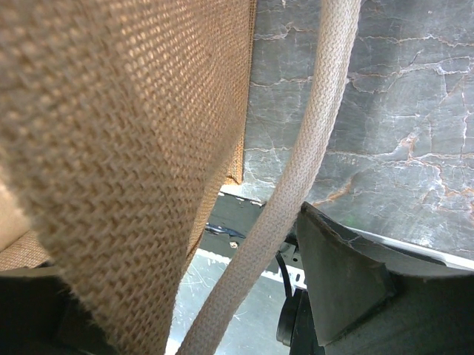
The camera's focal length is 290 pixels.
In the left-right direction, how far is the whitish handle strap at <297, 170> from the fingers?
right: 2.5 cm
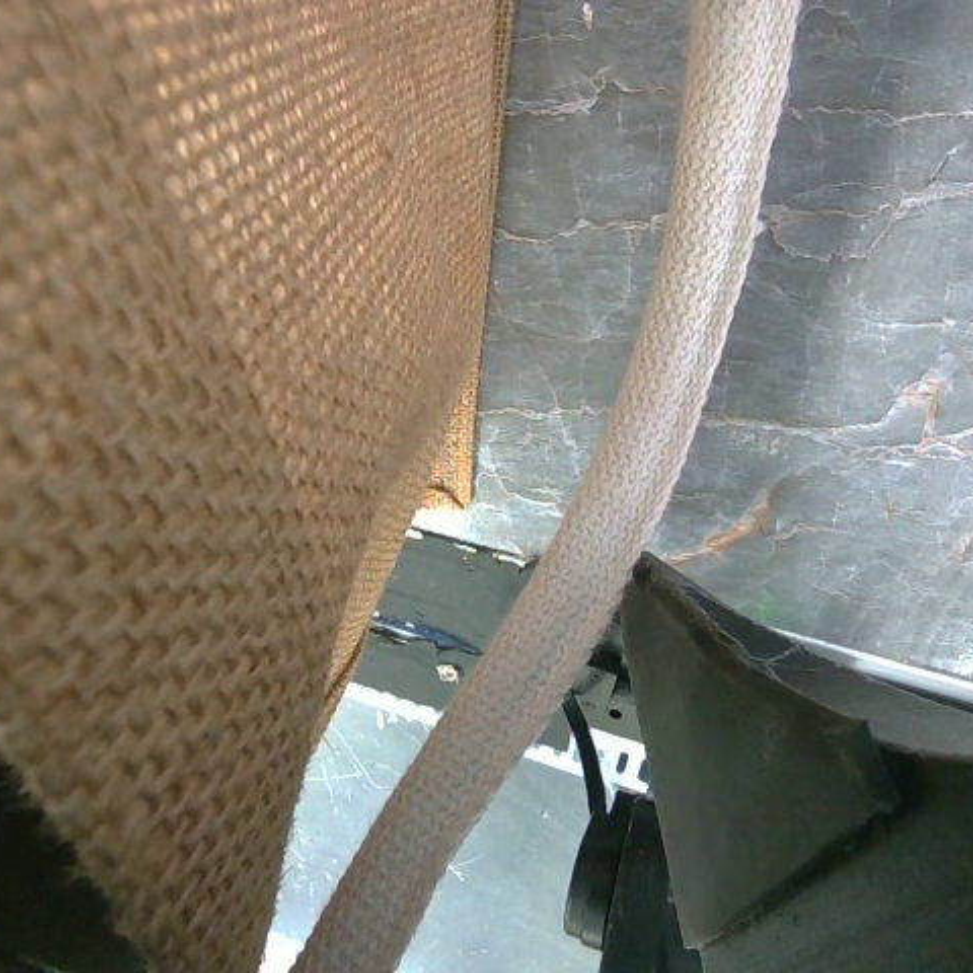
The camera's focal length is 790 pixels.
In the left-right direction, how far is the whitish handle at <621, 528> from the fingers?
right: 2.5 cm
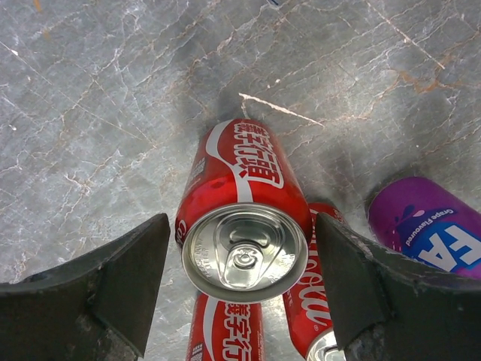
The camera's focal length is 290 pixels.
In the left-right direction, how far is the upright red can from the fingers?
right: 0.2 cm
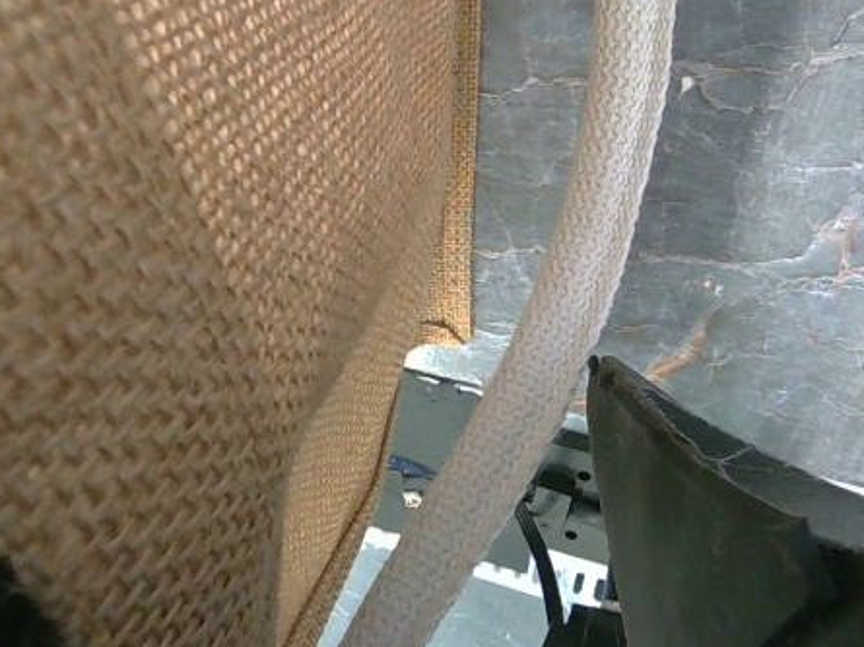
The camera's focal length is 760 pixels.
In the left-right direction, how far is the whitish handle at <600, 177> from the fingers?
right: 2.7 cm
